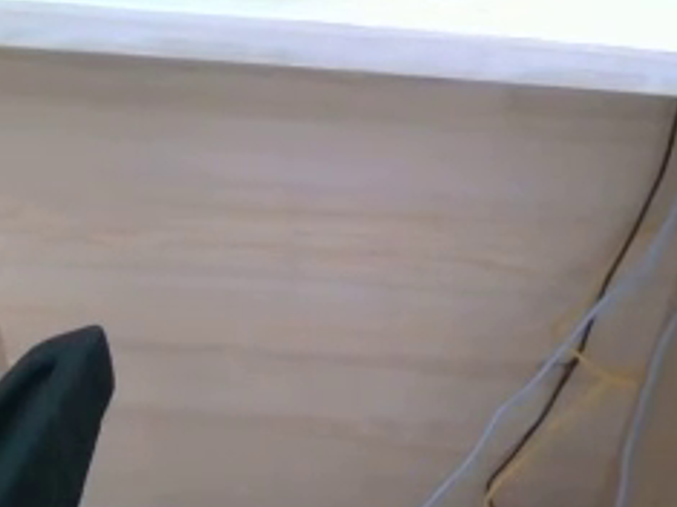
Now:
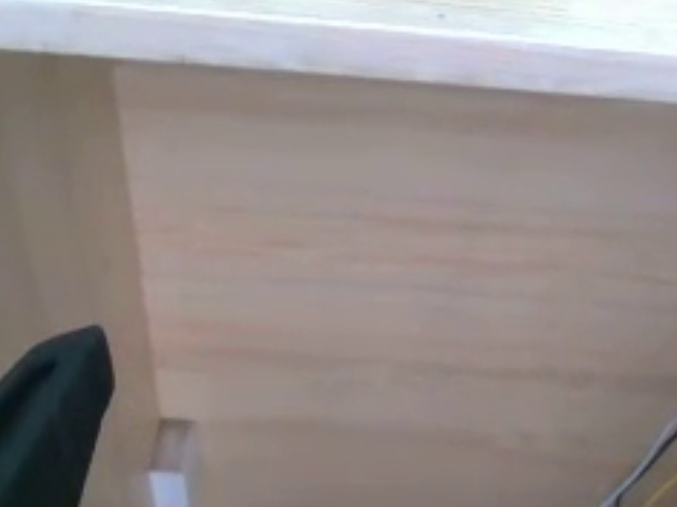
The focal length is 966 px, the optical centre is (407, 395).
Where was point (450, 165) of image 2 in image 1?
[264, 148]
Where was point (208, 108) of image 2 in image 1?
[15, 91]
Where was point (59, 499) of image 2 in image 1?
on the gripper
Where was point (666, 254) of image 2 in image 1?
[496, 238]
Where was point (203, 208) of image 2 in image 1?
[27, 192]
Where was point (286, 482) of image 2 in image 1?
[155, 469]
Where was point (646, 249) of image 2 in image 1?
[474, 233]
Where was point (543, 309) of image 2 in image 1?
[381, 294]
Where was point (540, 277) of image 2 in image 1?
[372, 262]
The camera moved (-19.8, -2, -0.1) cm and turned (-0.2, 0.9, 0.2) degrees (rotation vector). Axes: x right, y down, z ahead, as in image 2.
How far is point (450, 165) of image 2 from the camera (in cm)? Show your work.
Match in image 1: (264, 148)
Lens distortion: small
Without the rotation = (264, 148) rotated by (0.2, -0.9, -0.2) degrees = (247, 144)
Disparity in x = 247 − 450 = -203 px
Pixels from centre = 247 − 407 = -160 px
Depth = (focal length × move right − pixels from centre × move ahead) ÷ disparity = (966 × (-19.8) − (-160) × (-0.1)) ÷ (-203) = (-19126.8 − 16) ÷ (-203) = -19142.8 ÷ (-203) = 94.3 cm
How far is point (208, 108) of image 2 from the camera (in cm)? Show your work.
Match in image 1: (15, 91)
Lens distortion: small
Without the rotation = (15, 91) rotated by (0.2, -0.9, -0.2) degrees = (-4, 87)
Disparity in x = -4 − 208 = -212 px
Pixels from centre = -4 − 407 = -411 px
Depth = (focal length × move right − pixels from centre × move ahead) ÷ disparity = (966 × (-19.8) − (-411) × (-0.1)) ÷ (-212) = (-19126.8 − 41.1) ÷ (-212) = -19167.9 ÷ (-212) = 90.4 cm
